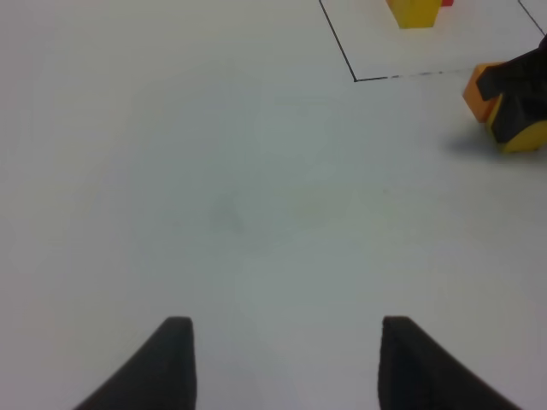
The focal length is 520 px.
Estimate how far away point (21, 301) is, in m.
0.377
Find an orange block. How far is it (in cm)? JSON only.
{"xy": [481, 108], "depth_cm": 49.7}
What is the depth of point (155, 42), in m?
0.570
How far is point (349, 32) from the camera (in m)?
0.603
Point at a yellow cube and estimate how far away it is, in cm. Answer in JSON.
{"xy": [413, 13], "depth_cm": 59.9}
